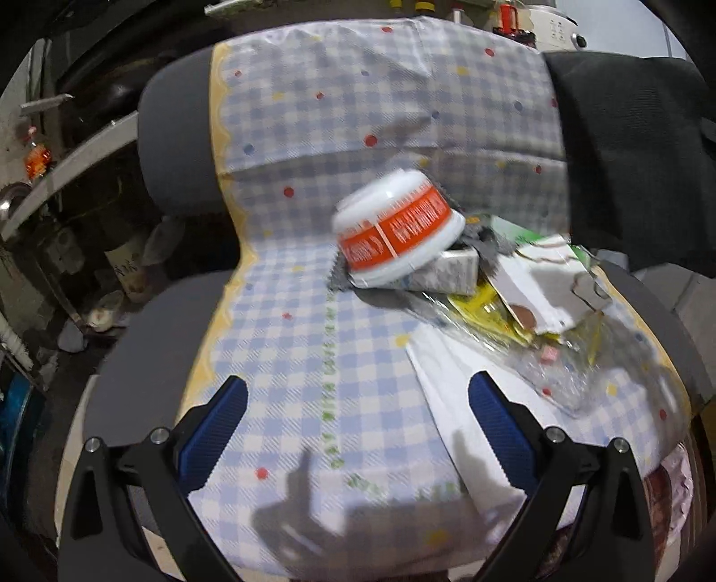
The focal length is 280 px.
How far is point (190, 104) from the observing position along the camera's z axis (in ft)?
0.843

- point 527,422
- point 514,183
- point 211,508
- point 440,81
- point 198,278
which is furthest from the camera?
point 198,278

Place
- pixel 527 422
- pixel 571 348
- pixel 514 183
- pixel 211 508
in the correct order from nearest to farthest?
pixel 527 422, pixel 211 508, pixel 571 348, pixel 514 183

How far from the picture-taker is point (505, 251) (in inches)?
11.37

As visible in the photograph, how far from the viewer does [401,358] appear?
23.5cm

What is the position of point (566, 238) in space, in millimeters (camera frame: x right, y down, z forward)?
(387, -118, 393)

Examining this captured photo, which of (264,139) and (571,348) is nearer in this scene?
(571,348)

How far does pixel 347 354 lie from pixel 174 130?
1.259 ft

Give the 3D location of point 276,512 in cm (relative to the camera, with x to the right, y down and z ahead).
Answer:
(-5.5, 14.4, 14.2)

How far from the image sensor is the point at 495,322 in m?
0.234

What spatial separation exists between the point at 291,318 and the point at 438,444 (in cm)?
19.5

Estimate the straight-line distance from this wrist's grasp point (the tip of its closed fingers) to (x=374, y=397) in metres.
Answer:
0.089

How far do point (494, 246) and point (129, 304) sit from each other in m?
1.237

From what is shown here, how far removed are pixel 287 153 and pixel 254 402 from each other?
0.293 m

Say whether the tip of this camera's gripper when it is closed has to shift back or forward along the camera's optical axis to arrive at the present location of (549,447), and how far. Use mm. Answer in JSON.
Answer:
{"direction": "back", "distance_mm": 74}

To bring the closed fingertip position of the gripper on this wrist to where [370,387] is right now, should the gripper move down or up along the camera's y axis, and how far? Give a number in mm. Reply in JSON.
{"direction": "down", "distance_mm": 34}

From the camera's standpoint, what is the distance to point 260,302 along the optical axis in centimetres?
31.4

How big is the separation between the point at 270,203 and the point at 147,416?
30.8 centimetres

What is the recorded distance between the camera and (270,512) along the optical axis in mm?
142

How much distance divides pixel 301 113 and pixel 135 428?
0.399 meters

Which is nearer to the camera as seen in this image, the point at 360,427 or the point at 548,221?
the point at 360,427

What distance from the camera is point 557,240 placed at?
277 millimetres

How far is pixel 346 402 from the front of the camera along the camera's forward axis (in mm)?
207

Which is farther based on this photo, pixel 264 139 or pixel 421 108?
pixel 264 139

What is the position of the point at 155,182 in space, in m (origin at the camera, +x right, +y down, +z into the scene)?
(-0.300, -0.178, 0.301)

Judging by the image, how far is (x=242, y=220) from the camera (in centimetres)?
36.9

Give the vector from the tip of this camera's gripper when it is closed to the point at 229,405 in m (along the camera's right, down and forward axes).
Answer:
(-0.047, 0.003, -0.041)
